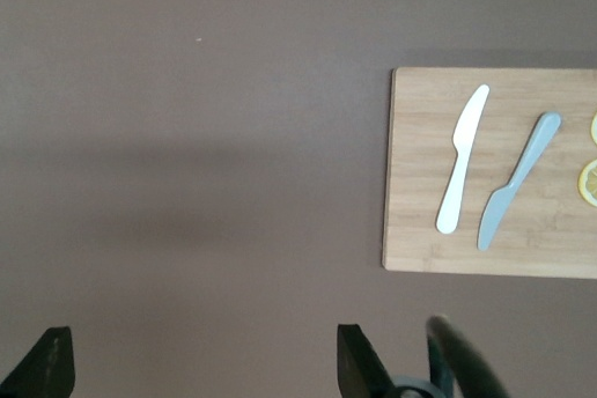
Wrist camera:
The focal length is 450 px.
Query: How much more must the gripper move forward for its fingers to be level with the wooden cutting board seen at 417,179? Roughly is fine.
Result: 355 mm
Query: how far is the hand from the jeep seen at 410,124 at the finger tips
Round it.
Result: I can't see the jeep here.
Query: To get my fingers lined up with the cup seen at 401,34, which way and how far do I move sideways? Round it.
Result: I don't see any cup in this image.
